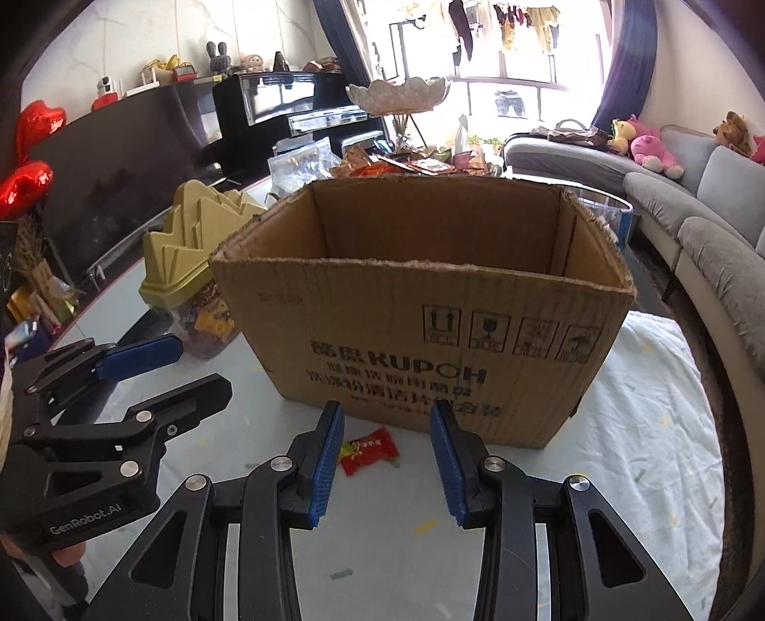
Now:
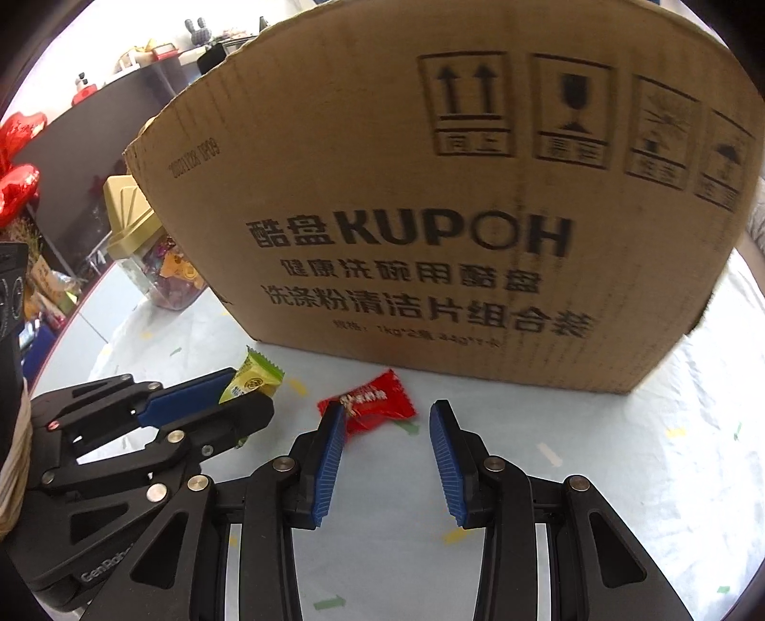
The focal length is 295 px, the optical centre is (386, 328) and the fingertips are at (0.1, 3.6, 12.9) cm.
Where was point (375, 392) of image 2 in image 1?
[374, 441]
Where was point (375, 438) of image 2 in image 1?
[371, 469]
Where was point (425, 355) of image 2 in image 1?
[407, 420]
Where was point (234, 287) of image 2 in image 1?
[282, 366]
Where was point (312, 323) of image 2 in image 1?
[336, 395]
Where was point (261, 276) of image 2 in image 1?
[309, 366]
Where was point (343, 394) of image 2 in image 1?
[353, 441]
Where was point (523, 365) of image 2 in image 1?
[465, 429]
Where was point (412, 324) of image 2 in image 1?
[401, 403]
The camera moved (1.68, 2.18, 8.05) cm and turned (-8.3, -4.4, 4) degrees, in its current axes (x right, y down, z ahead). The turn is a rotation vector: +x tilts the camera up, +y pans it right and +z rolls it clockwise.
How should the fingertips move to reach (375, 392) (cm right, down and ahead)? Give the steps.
Match in image 1: (374, 441)
Lens distortion: small
Corrected for the turn = (374, 441) rotated by (8.3, 4.4, -4) degrees = (403, 394)
Shift in x = 403 − 375 = 28 px
Pixels from centre = 403 − 386 = 17 px
Depth = (focal length × move right − pixels from centre × move ahead) ÷ shift = (295 × 1.68 − 17 × 8.05) ÷ 28 = (495.6 − 136.85) ÷ 28 = 358.75 ÷ 28 = 12.8 cm
Right of the camera = (x − centre x) × depth ÷ focal length = (375 − 386) × 12.8 ÷ 295 = -0.5 cm
Down from the camera = (y − centre y) × depth ÷ focal length = (392 − 328) × 12.8 ÷ 295 = 2.8 cm
Offset = (right, down, depth) − fingertips = (-0.5, 2.8, 12.8) − (0.1, 3.6, 12.9) = (-0.6, -0.8, -0.1) cm
Between the fingers? yes
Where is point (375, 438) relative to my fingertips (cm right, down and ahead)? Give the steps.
Match in image 1: (371, 469)
Lens distortion: small
Corrected for the turn = (371, 469) rotated by (8.3, 4.4, -4) degrees = (402, 420)
Shift in x = 402 − 375 = 27 px
Pixels from centre = 402 − 386 = 16 px
Depth = (focal length × move right − pixels from centre × move ahead) ÷ shift = (295 × 1.68 − 16 × 8.05) ÷ 27 = (495.6 − 128.8) ÷ 27 = 366.8 ÷ 27 = 13.6 cm
Right of the camera ≈ -0.5 cm
Down from the camera ≈ 5.3 cm
Offset = (right, down, depth) − fingertips = (-0.5, 5.3, 13.6) − (0.1, 3.6, 12.9) = (-0.6, 1.7, 0.7) cm
Between the fingers? maybe
